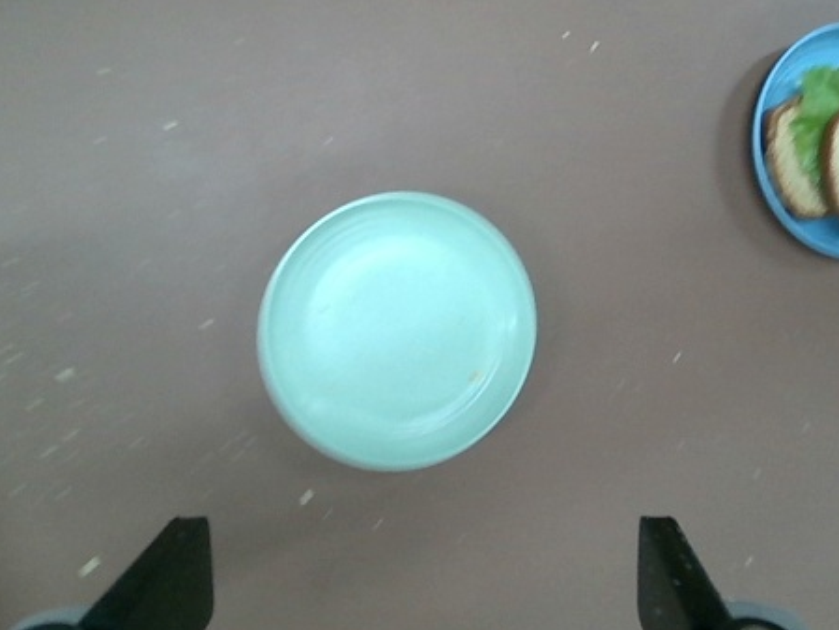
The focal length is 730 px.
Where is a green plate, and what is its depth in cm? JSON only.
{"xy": [398, 316], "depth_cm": 53.8}
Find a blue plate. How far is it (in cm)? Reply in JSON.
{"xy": [838, 43], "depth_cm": 61.2}
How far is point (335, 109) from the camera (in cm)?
53.0
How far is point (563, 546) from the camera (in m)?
0.577
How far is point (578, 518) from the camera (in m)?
0.579
